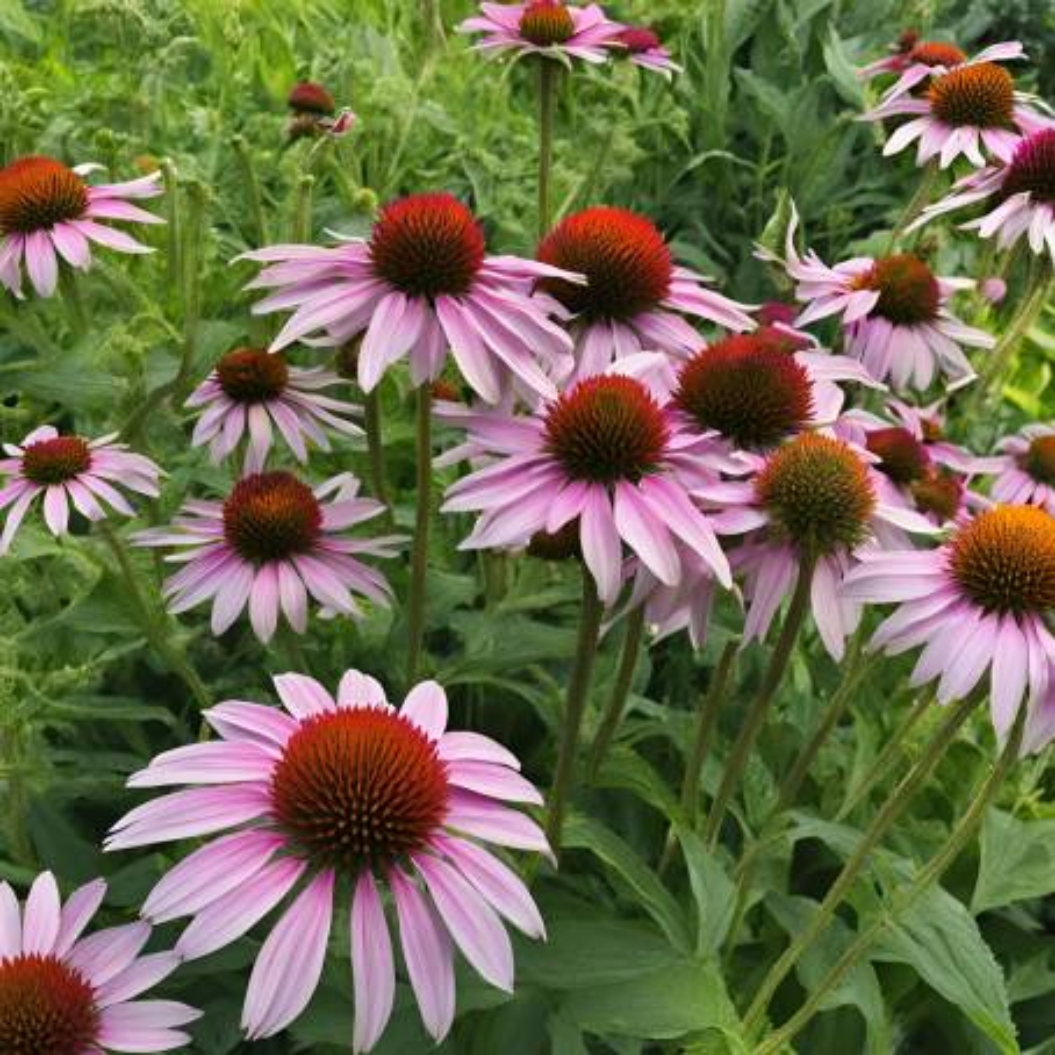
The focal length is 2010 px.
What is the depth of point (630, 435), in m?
0.475
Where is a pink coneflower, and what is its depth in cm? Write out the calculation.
Pixel: (421, 300)
Edges: (240, 259), (568, 338)
Span in pixels = √((568 - 240)² + (338 - 259)²) = 337 px
Real span ≈ 8.4 cm
Depth = focal length × real span / span in pixels = 2010 × 8.4 / 337 = 50.1 cm
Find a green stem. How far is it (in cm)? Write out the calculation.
Pixel: (858, 858)
Edges: (744, 1030), (977, 691)
Span in pixels = √((977 - 744)² + (1030 - 691)²) = 411 px
Real span ≈ 9.9 cm
Depth = focal length × real span / span in pixels = 2010 × 9.9 / 411 = 48.4 cm
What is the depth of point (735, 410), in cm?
50.6
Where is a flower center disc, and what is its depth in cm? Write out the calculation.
Pixel: (359, 788)
Edges: (273, 798), (445, 779)
Span in pixels = √((445 - 273)² + (798 - 779)²) = 173 px
Real span ≈ 3.7 cm
Depth = focal length × real span / span in pixels = 2010 × 3.7 / 173 = 43.0 cm
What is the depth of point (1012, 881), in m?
0.593
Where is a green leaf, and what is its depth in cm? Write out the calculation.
Pixel: (656, 1005)
Edges: (561, 1012), (728, 998)
Span in pixels = √((728 - 561)² + (1012 - 998)²) = 168 px
Real span ≈ 4.0 cm
Depth = focal length × real span / span in pixels = 2010 × 4.0 / 168 = 47.9 cm
